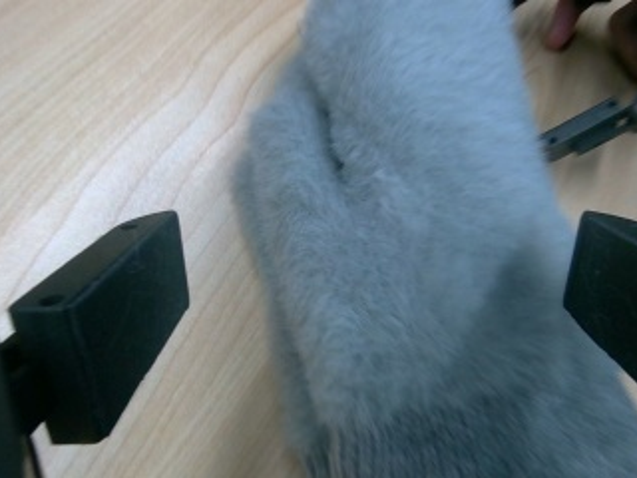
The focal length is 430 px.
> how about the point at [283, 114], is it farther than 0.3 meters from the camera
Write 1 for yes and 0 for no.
0
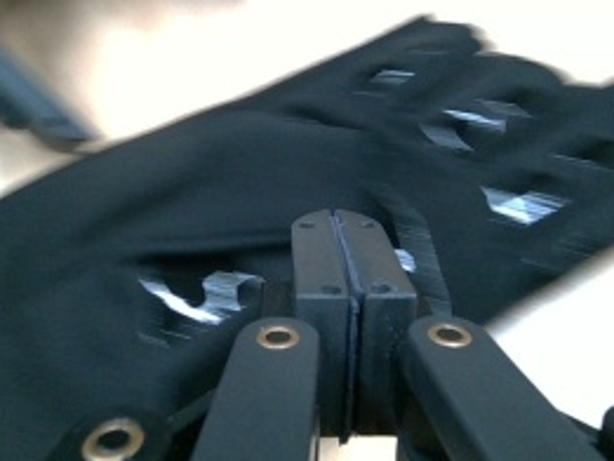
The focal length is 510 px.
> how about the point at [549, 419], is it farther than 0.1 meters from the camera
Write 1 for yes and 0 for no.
0
